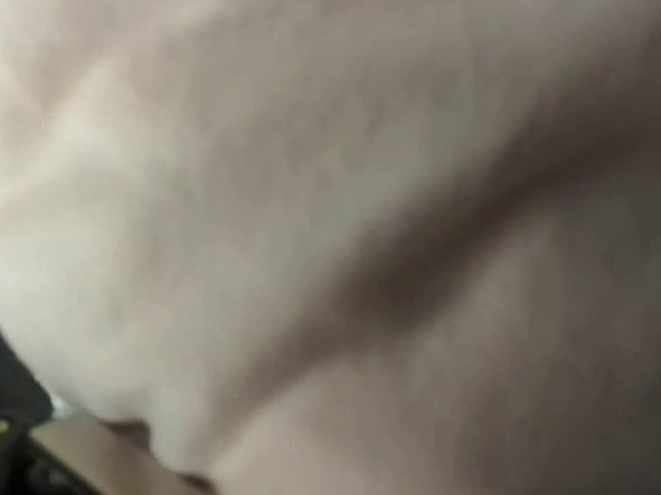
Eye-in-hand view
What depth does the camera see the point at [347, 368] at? 9.1 cm
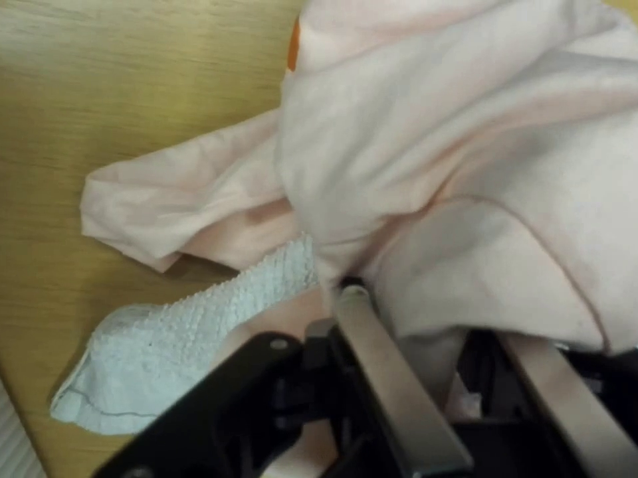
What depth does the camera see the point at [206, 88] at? 22.6 cm
